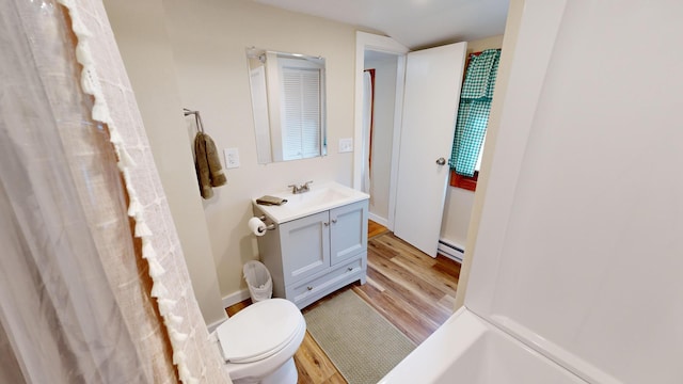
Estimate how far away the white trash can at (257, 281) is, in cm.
185.2
